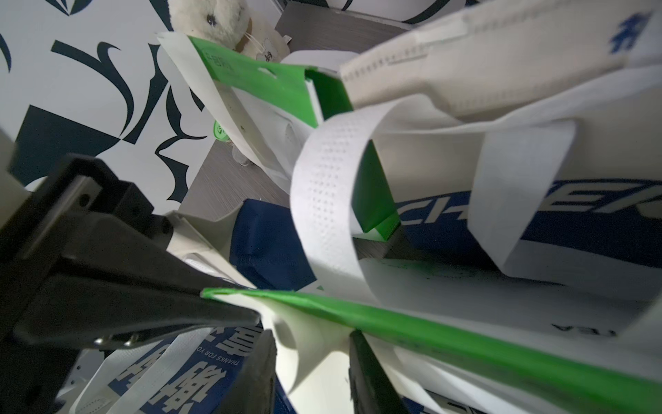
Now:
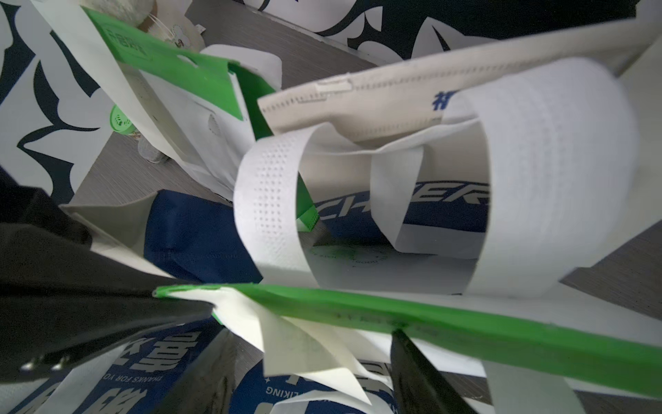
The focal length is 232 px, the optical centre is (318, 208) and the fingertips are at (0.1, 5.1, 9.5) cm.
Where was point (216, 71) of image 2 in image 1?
[293, 80]
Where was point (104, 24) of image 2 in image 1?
[203, 48]
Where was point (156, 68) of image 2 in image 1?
[241, 83]
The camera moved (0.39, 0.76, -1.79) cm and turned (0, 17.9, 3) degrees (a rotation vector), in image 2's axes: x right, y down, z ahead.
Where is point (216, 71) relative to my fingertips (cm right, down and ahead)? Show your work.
Same point in image 1: (293, 80)
Lens distortion: small
With the camera's turn undone = (293, 80) rotated by (0, -17.9, -3) degrees = (207, 72)
Shift in x = 207 - 216 = -9 px, too small to triangulate
Estimated depth: about 12.6 cm
Right of the camera: about -5.6 cm
Down from the camera: about -7.0 cm
Offset = (right, down, depth) - fingertips = (-5.6, -7.0, 12.6) - (0.1, 5.1, 9.5) = (-5.7, -12.1, 3.1) cm
Between the fingers? no
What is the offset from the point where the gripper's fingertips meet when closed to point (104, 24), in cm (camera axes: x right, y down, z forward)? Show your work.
Same point in image 1: (203, 48)
Lens distortion: small
With the camera's turn undone = (203, 48) rotated by (0, -17.9, -3) degrees = (80, 17)
Shift in x = 80 - 104 = -24 px
Pixels from centre = 80 - 318 = -238 px
Depth = (focal length * move right - pixels from centre * move ahead) / shift = (232 * 0.39 - (-238) * (-1.79)) / (-24) = (90.48 - 426.02) / (-24) = -335.54 / (-24) = 14.0 cm
Right of the camera: about -12.9 cm
Down from the camera: about -10.4 cm
Offset = (right, down, depth) - fingertips = (-12.9, -10.4, 14.0) - (0.1, 5.1, 9.5) = (-13.0, -15.5, 4.5) cm
Between the fingers? no
